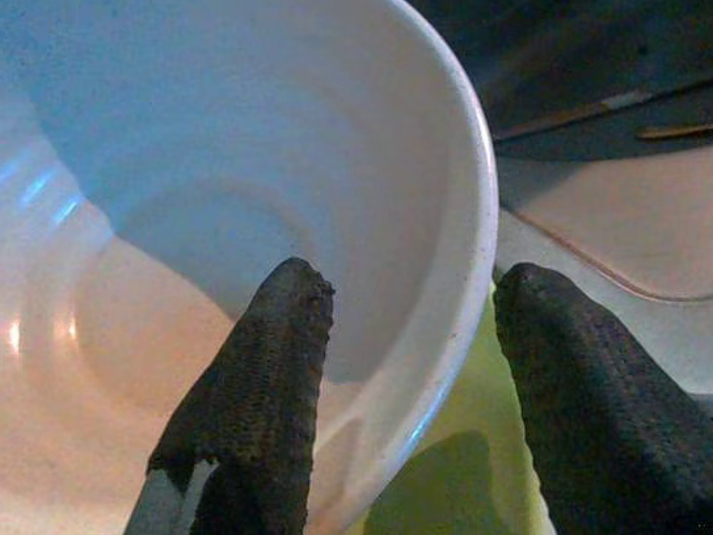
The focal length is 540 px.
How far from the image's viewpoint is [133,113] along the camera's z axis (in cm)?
15.8

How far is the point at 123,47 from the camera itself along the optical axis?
0.15m

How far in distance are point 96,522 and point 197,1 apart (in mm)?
129

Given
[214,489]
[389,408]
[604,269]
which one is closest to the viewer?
[214,489]

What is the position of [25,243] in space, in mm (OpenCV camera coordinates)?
(-95, -7, 156)

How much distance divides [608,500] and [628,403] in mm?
11

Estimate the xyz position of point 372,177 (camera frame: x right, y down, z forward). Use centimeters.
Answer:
(0.4, -2.3, 13.6)

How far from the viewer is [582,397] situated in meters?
0.07

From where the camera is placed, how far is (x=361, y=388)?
0.11 meters

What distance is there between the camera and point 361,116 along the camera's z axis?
0.453 ft

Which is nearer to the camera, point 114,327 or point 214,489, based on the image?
point 214,489

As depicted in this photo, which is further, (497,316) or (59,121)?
(59,121)

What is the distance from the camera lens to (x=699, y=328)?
136 mm

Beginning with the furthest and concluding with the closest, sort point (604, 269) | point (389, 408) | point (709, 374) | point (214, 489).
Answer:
point (604, 269) → point (709, 374) → point (389, 408) → point (214, 489)

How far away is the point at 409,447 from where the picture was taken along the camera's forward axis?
0.252ft

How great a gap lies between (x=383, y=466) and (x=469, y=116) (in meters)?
0.06

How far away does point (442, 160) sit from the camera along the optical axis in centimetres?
10.9

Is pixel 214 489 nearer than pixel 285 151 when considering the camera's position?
Yes

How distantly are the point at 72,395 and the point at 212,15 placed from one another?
0.354 ft

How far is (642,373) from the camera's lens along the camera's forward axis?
0.219 feet

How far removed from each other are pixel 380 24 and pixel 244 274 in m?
0.08

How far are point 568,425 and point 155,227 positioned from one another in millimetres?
132

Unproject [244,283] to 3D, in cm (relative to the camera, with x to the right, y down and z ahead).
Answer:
(-3.2, 0.5, 15.4)
